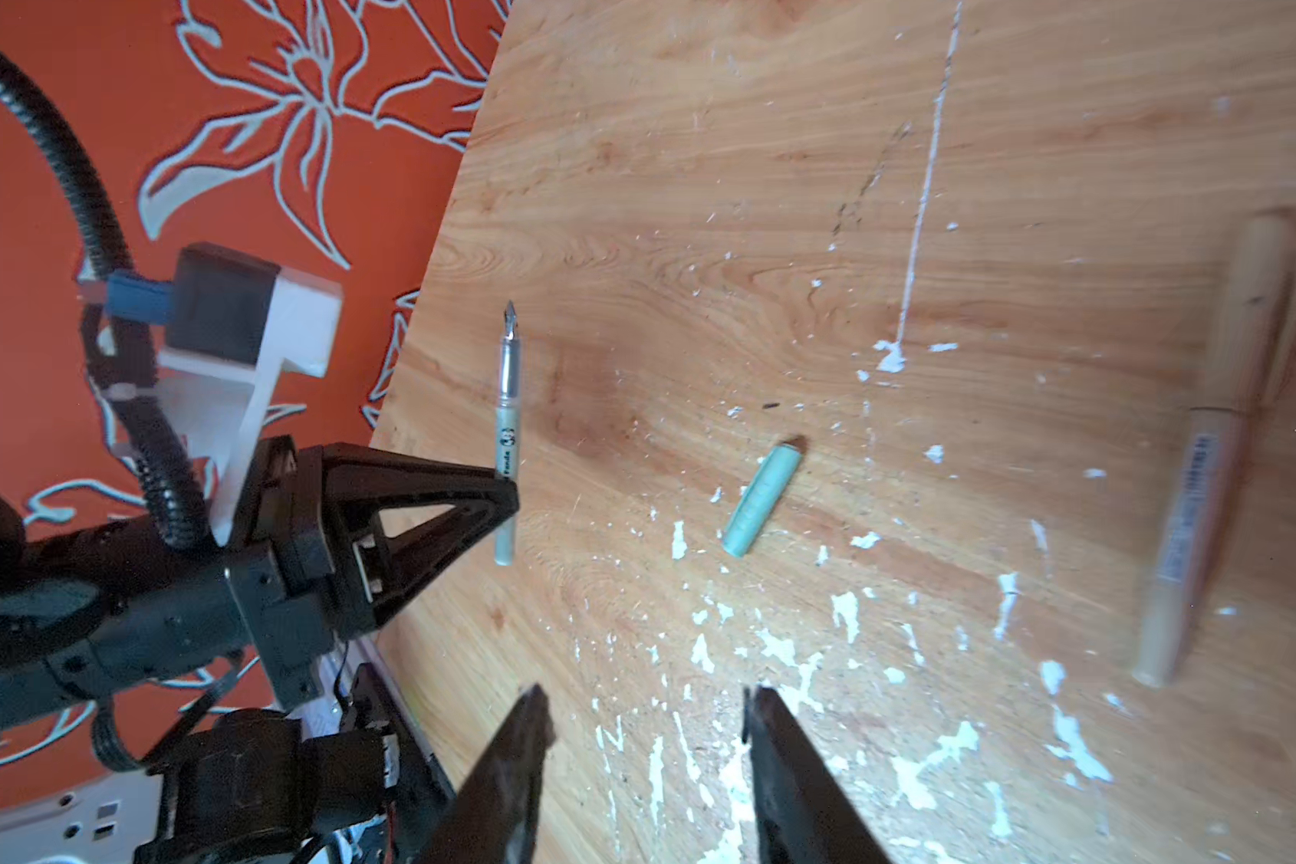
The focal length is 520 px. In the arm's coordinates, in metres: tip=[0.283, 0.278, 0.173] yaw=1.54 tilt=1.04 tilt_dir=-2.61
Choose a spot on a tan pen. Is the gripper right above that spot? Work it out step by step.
Tan pen: pixel (1251, 343)
Going straight down, the gripper lands at: (909, 664)
Offset right in the image ≈ 0.115 m
Offset up in the image ≈ 0.090 m
Image right, in the arm's axes = (cos(yaw), sin(yaw)) = (cos(1.54), sin(1.54)) = (0.031, 1.000)
Image up, in the arm's axes = (-sin(yaw), cos(yaw)) = (-1.000, 0.031)
Move = offset right × image right + offset up × image up = 0.115 × (0.031, 1.000) + 0.090 × (-1.000, 0.031) = (-0.086, 0.118) m
New position = tip + move = (0.283, 0.278) + (-0.086, 0.118) = (0.197, 0.396) m
Distance to move = √((-0.086)² + 0.118²) = 0.146 m
Lined up (within 0.02 m)? 0.146 ≥ 0.02, so no
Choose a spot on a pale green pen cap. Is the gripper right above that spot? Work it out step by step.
Pale green pen cap: pixel (775, 470)
Going straight down, the gripper lands at: (909, 664)
Offset right in the image ≈ -0.043 m
Offset up in the image ≈ 0.080 m
Image right, in the arm's axes = (cos(yaw), sin(yaw)) = (cos(1.54), sin(1.54)) = (0.031, 1.000)
Image up, in the arm's axes = (-sin(yaw), cos(yaw)) = (-1.000, 0.031)
Move = offset right × image right + offset up × image up = -0.043 × (0.031, 1.000) + 0.080 × (-1.000, 0.031) = (-0.081, -0.041) m
New position = tip + move = (0.283, 0.278) + (-0.081, -0.041) = (0.202, 0.237) m
Distance to move = √((-0.081)² + (-0.041)²) = 0.091 m
Lined up (within 0.02 m)? 0.091 ≥ 0.02, so no
